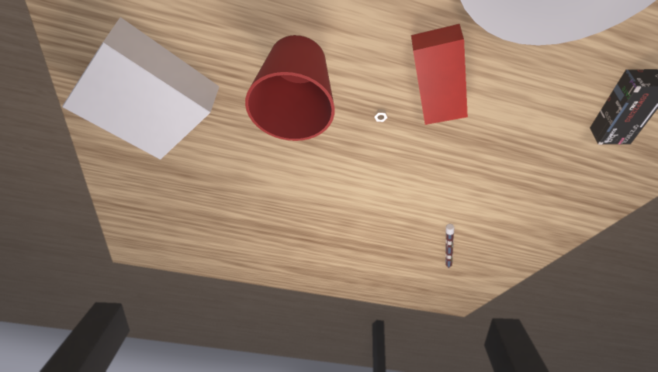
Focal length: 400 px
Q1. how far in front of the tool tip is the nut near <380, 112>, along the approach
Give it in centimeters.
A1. The approach depth from the fingertips to the nut near <380, 112> is about 37 cm.

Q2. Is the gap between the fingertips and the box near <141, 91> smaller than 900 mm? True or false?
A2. true

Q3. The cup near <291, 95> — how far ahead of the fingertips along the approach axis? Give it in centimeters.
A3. The gripper's remaining advance to be level with the cup near <291, 95> is 34 cm.

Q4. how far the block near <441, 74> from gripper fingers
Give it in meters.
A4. The block near <441, 74> sits 0.34 m from the gripper's fingertips.

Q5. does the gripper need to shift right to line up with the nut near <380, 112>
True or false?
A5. true

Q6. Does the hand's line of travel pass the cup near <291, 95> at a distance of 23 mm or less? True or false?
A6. false

